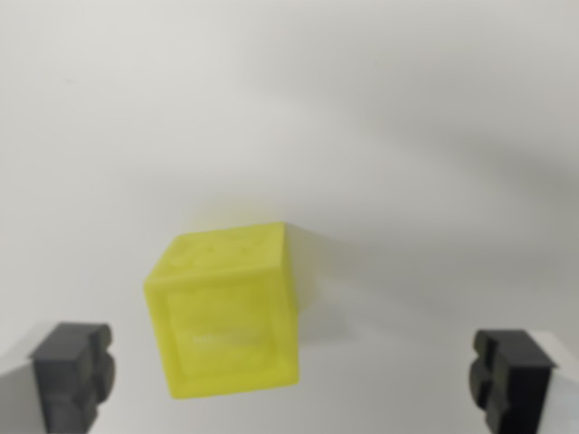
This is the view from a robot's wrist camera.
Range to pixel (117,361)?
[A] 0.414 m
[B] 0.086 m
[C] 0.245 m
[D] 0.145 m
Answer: C
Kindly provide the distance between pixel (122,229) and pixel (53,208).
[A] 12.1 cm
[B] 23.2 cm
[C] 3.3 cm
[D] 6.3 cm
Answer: C
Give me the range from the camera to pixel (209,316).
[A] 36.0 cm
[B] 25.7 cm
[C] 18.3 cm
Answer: C
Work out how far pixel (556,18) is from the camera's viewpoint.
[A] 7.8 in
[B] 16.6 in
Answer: A
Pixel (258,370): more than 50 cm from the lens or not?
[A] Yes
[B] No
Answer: B
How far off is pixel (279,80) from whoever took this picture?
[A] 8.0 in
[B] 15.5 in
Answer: A
